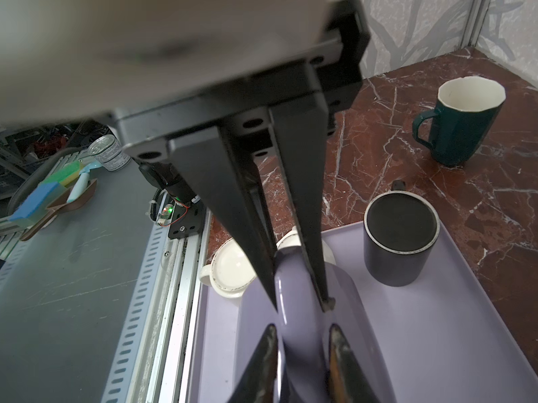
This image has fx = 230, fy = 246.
Question: If the end effector wanted to touch the dark green mug near <466, 126>, how should it shift along each of its own axes? (Unit: centimeters)
Answer: 23.9 centimeters to the right, 3.5 centimeters up and 28.0 centimeters forward

Question: Side of the black mug near <400, 237> with respect to the end effector: left or right?
Answer: Right

Question: At what distance from the camera does the black mug near <400, 237> appear? (Unit: centimeters)
Answer: 24.7 centimeters

